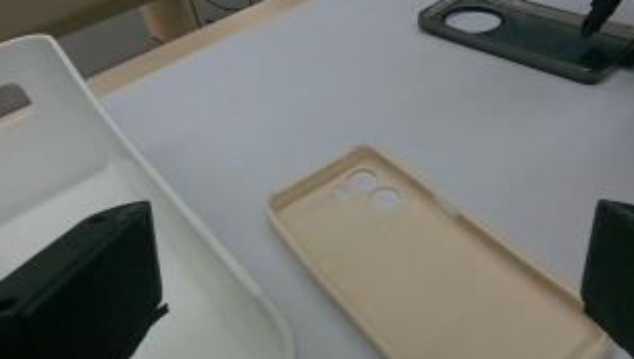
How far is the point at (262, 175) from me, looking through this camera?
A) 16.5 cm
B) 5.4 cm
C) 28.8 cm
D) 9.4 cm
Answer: C
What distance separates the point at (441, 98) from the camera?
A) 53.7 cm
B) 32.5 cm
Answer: B
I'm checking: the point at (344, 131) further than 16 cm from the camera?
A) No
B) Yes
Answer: B
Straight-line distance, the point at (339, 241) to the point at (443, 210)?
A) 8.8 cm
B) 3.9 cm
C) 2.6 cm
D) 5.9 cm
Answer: D
